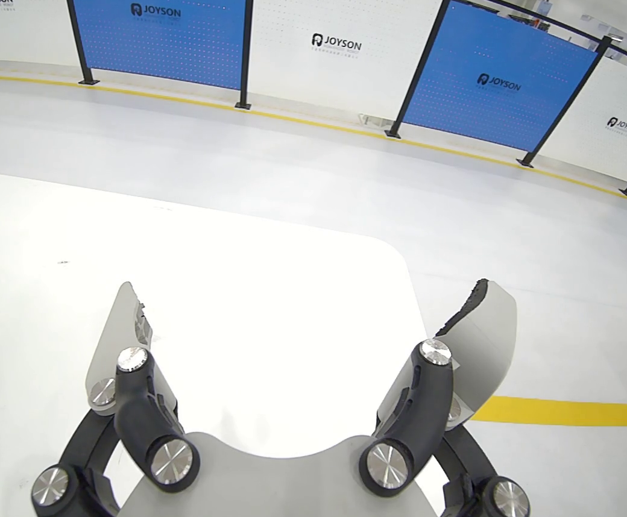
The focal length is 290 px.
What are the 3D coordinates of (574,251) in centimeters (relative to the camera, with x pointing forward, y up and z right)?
(202.4, 4.4, 177.7)

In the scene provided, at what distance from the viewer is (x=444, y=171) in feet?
8.081

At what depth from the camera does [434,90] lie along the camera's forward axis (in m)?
2.617

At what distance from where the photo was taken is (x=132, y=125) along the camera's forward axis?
196.2 cm

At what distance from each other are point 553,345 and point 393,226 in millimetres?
974

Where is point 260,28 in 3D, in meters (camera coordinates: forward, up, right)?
(2.199, 1.785, -0.432)

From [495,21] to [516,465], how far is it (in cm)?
298.1

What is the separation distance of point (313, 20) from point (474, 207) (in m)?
1.851

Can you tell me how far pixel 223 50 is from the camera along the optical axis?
228.3 centimetres

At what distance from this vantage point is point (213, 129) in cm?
212.9

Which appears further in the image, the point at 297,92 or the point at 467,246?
the point at 297,92

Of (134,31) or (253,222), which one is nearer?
(253,222)

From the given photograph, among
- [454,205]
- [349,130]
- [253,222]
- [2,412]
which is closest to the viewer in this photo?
[2,412]

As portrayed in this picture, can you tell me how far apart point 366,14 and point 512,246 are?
6.560 ft

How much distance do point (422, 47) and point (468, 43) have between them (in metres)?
0.392

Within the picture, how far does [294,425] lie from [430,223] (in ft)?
5.906

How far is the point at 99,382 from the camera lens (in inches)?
3.13

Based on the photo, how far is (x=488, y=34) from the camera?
2.340m

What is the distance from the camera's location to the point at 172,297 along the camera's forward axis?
305 millimetres

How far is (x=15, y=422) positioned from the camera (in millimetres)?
192

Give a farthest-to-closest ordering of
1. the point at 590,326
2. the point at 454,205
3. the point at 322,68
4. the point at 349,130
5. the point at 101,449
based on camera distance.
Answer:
the point at 349,130 > the point at 322,68 > the point at 454,205 > the point at 590,326 > the point at 101,449

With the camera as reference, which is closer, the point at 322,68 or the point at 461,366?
the point at 461,366

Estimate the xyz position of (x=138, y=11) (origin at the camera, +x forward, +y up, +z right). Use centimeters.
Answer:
(207.0, 191.5, -135.2)
